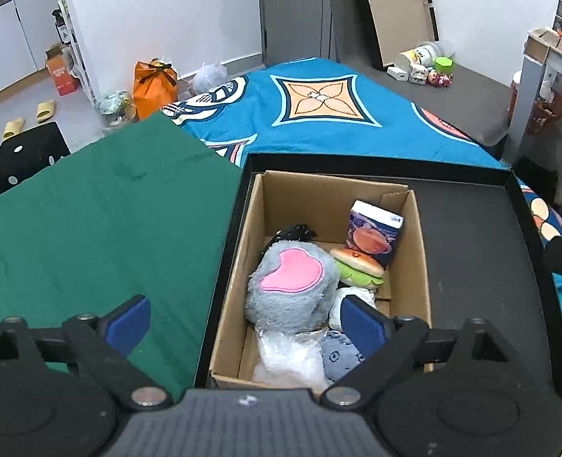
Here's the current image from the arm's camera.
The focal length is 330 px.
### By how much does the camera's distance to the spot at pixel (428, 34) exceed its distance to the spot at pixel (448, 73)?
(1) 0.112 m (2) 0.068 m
(1) 0.112 m

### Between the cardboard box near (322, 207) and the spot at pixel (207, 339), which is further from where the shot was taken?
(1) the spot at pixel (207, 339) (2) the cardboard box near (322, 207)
(2) the cardboard box near (322, 207)

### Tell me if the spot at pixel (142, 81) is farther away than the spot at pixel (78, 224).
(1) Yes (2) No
(1) Yes

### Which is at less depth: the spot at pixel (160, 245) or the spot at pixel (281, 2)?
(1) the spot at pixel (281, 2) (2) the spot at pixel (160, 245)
(2) the spot at pixel (160, 245)

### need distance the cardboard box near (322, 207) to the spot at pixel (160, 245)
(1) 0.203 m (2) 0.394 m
(1) 0.203 m

